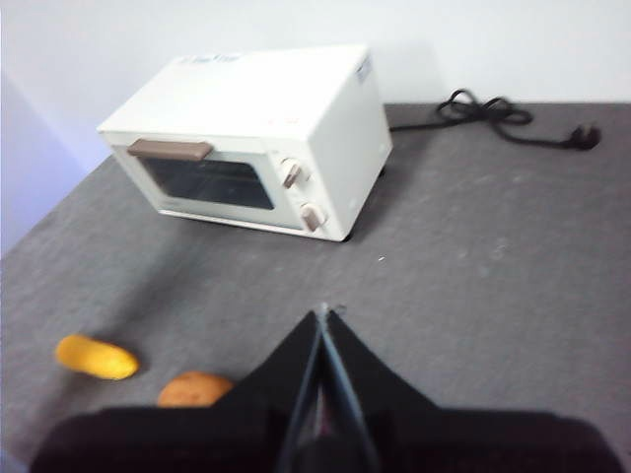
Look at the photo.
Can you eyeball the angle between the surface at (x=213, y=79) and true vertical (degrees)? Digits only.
89
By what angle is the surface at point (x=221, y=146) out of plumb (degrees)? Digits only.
3
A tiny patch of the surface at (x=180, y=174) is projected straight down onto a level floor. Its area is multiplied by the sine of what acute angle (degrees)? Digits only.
14
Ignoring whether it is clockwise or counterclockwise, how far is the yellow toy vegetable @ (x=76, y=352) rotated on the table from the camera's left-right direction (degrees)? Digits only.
23
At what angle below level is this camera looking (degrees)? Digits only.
44
